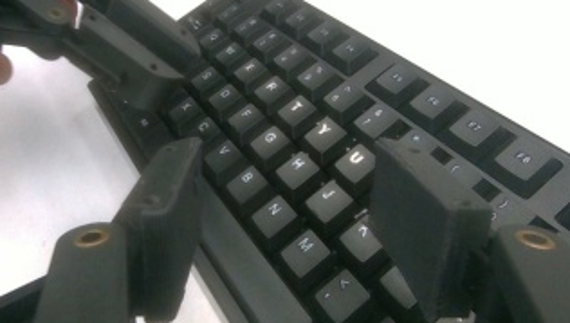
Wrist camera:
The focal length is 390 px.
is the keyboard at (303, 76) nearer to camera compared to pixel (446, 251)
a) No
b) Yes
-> a) No
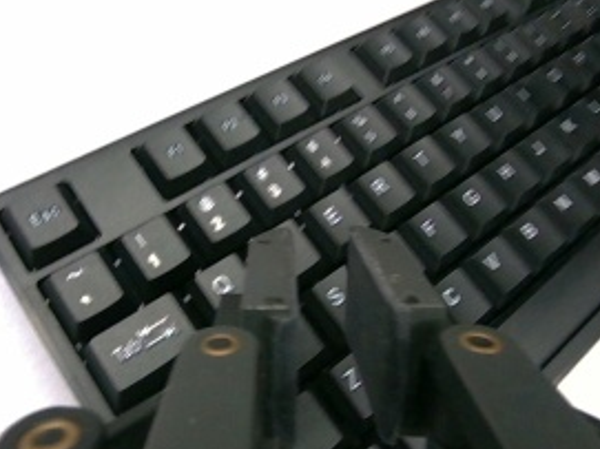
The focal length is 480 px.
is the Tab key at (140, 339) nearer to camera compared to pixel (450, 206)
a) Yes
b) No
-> a) Yes
